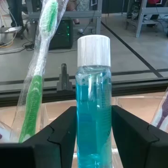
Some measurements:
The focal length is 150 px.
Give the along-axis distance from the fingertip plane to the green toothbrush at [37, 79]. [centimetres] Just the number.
2.3
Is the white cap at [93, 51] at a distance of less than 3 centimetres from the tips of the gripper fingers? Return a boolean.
false
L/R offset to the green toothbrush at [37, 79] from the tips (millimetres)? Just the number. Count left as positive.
+46
